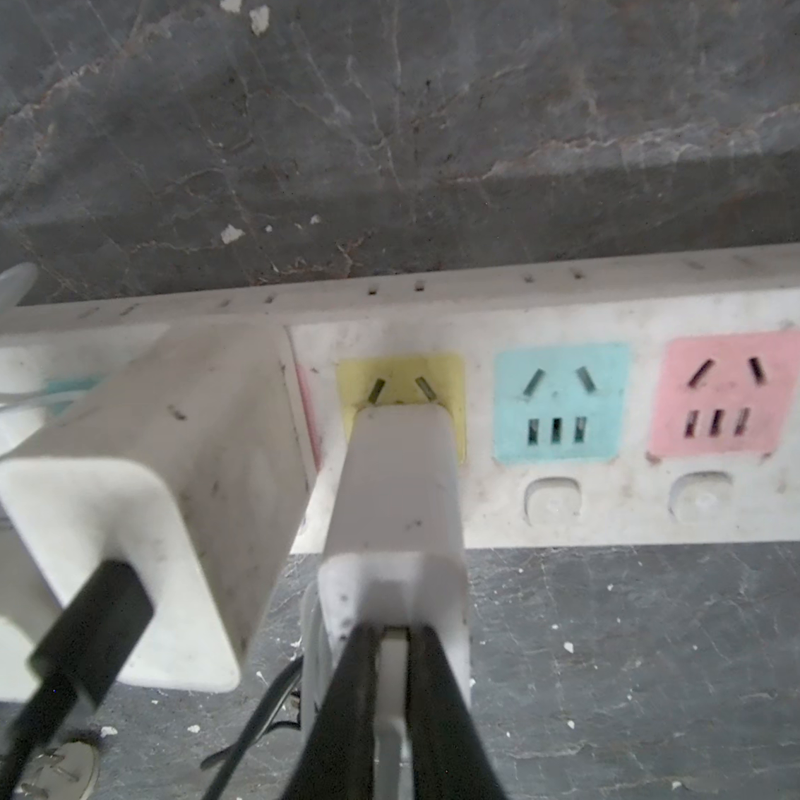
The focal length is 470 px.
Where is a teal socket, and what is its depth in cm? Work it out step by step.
Pixel: (558, 404)
Endpoints: (493, 405), (624, 401)
Size in the image = sqrt((624 - 493)**2 + (405 - 401)**2) = 131 px
Physical size ~ 3.4 cm
Depth = focal length * physical size / size in the image = 470 * 3.4 / 131 = 12.2 cm
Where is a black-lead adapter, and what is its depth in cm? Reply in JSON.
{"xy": [156, 497], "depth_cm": 7.3}
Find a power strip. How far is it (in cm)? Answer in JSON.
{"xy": [759, 500], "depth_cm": 13.7}
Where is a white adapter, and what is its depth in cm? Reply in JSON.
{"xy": [398, 482], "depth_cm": 9.8}
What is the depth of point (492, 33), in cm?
11.5
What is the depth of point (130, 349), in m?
0.128
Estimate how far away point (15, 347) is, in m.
0.130
